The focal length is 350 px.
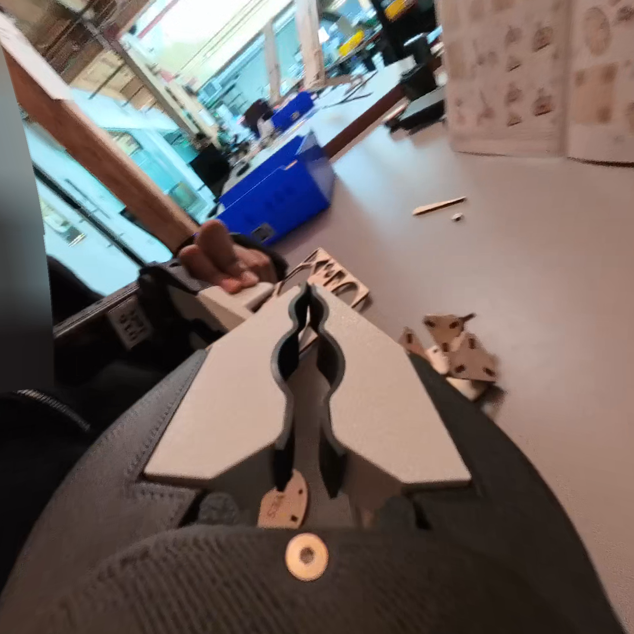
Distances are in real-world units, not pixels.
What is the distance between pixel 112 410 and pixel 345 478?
31.8cm

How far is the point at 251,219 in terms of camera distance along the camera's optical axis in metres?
0.627

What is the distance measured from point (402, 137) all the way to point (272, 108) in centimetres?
227.5

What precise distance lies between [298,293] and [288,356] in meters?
0.028

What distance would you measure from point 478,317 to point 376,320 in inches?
3.53

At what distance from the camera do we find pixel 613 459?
14.8cm

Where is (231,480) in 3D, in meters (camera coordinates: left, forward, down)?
(0.016, 0.065, 0.031)

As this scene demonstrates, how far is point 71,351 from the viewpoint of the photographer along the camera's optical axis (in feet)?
0.809

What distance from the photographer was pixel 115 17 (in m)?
4.861

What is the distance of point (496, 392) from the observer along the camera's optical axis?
19.8cm

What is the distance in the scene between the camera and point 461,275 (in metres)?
0.283

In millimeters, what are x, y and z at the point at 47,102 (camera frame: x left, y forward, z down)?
(1274, 1611, -1014)

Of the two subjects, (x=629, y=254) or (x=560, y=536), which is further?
(x=629, y=254)

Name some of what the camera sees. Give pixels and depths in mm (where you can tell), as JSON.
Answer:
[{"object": "cut-out wooden sheet", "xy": [336, 288]}, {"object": "wooden stick", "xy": [437, 206], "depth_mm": 376}, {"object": "grey table", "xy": [567, 306], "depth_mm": 208}, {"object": "blue bin", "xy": [276, 189], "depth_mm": 587}]

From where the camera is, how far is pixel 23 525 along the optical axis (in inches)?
8.43

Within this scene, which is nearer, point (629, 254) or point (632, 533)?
point (632, 533)

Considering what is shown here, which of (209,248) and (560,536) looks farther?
(209,248)

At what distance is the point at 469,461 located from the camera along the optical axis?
0.068 m
